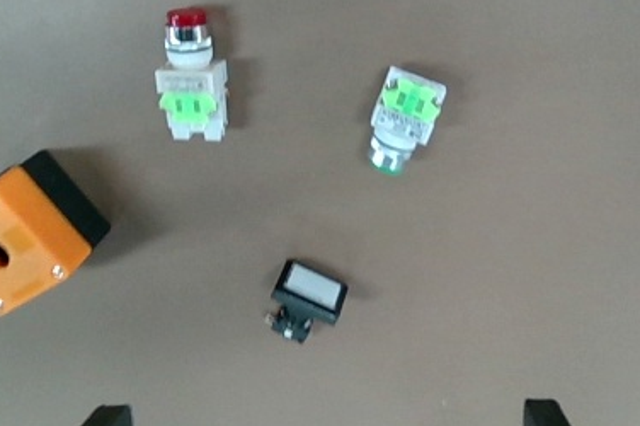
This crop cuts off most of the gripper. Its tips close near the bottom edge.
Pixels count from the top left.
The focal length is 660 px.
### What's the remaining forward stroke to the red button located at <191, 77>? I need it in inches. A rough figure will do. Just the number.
10

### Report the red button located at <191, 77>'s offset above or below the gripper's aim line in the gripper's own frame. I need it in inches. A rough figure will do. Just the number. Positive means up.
4

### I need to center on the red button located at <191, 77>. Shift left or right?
left

